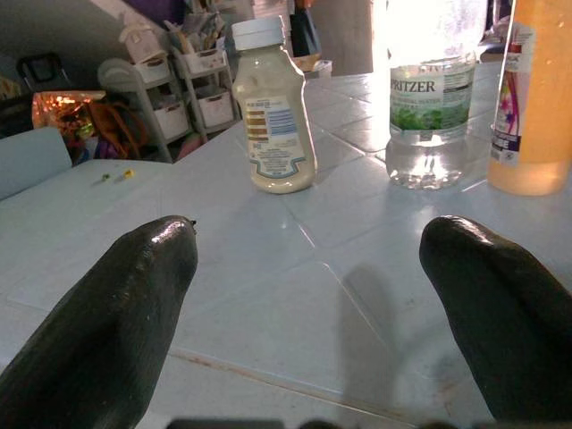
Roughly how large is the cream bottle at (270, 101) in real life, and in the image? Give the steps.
Physical span ≈ 13.8 cm
Endpoints: (259, 18), (284, 193)
Span in pixels = √((284 − 259)² + (193 − 18)²) = 177 px
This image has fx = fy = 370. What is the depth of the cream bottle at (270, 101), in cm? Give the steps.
Distance from the camera = focal length × physical span / span in pixels = 370 × 13.8 / 177 = 28.8 cm
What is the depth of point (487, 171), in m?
0.296
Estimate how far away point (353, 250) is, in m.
0.243
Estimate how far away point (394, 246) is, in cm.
24.1
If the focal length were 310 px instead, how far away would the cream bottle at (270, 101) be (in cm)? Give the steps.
Distance from the camera = focal length × physical span / span in pixels = 310 × 13.8 / 177 = 24.2 cm
